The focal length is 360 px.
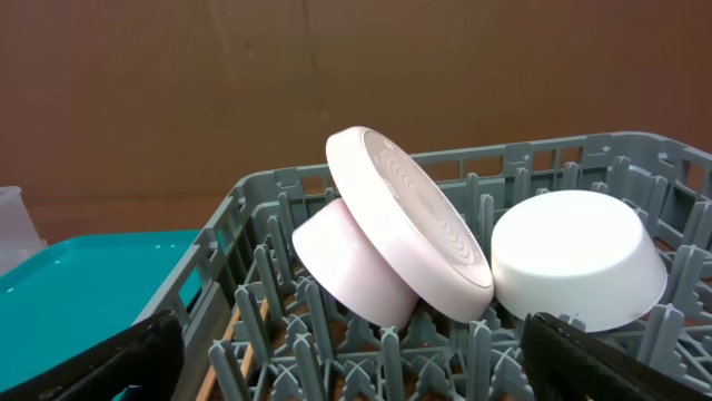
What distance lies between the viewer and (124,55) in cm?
58.7

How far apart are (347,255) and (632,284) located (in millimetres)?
186

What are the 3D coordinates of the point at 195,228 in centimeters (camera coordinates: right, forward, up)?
(-24.9, 56.9, -4.7)

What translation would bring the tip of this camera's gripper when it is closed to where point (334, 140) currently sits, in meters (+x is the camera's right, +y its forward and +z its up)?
(-0.013, 0.167, 0.077)

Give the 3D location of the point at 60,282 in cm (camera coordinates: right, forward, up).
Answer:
(-38.3, 46.8, -10.9)

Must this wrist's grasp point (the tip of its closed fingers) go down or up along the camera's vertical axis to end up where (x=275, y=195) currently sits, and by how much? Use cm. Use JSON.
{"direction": "up", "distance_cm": 3.9}

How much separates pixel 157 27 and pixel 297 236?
0.49 meters

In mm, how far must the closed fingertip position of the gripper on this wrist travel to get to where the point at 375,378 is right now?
213

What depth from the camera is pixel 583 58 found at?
0.51 meters

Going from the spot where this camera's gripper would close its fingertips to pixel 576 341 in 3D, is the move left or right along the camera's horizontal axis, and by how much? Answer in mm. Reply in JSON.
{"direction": "right", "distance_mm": 47}

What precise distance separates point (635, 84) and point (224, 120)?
0.64 m

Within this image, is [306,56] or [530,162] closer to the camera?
[530,162]

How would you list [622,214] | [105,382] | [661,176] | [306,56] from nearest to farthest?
[105,382] → [622,214] → [661,176] → [306,56]

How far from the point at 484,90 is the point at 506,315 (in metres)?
0.36

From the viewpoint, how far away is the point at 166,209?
65.3 cm

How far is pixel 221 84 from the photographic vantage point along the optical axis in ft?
1.93

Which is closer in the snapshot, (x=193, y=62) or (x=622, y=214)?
(x=622, y=214)

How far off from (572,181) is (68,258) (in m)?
0.69

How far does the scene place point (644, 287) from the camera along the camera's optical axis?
23.6 centimetres

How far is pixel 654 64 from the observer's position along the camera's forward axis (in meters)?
0.51

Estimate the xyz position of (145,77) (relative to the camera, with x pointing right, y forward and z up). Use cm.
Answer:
(-34.8, 59.9, 20.3)

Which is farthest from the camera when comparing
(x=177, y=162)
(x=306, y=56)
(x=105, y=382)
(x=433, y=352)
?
(x=177, y=162)

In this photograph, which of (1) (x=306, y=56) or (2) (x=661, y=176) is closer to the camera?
(2) (x=661, y=176)

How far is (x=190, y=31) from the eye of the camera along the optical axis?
0.56 metres

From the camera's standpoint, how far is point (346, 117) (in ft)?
1.92

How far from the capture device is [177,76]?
591 mm

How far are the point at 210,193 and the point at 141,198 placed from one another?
0.15 meters
